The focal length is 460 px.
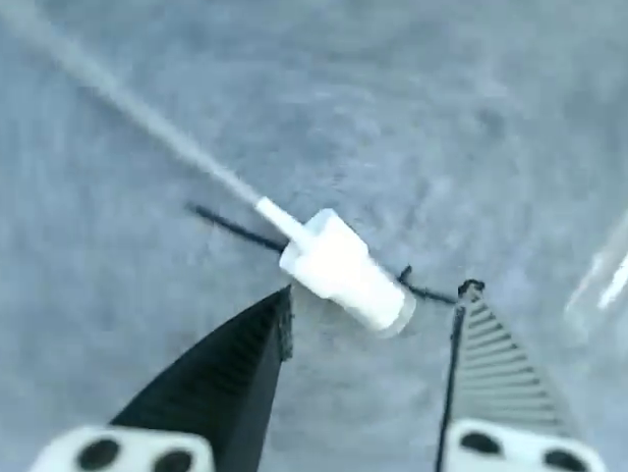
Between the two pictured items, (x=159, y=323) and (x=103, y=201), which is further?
(x=159, y=323)

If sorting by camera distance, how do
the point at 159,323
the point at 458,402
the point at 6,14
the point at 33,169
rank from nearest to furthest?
the point at 458,402 → the point at 6,14 → the point at 33,169 → the point at 159,323

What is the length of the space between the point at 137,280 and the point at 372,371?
0.306 ft

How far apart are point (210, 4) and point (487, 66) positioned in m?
0.074

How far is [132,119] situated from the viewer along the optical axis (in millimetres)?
133

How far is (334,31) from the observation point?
4.69 inches

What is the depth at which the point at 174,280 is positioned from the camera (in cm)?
16.1

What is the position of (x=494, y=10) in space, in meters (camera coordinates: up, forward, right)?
(0.056, 0.115, 0.045)

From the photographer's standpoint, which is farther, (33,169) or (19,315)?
(19,315)

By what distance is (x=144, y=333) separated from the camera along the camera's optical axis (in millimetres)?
173

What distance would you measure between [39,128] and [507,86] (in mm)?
134

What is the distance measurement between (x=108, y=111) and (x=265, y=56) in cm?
4.9

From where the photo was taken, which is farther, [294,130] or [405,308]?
[405,308]

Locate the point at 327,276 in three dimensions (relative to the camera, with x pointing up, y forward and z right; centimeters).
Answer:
(-1.3, 14.5, 0.4)

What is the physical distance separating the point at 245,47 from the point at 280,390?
128 millimetres

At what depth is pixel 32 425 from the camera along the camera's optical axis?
0.201 meters

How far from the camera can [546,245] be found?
0.148 m

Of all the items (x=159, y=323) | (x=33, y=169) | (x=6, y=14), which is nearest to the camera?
(x=6, y=14)

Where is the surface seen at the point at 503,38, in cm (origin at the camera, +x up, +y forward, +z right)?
(5.1, 11.8, 4.9)

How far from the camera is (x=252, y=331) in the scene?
112 millimetres

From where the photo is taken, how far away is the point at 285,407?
0.189 m

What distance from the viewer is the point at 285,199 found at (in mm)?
144

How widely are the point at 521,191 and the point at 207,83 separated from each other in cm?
9.7
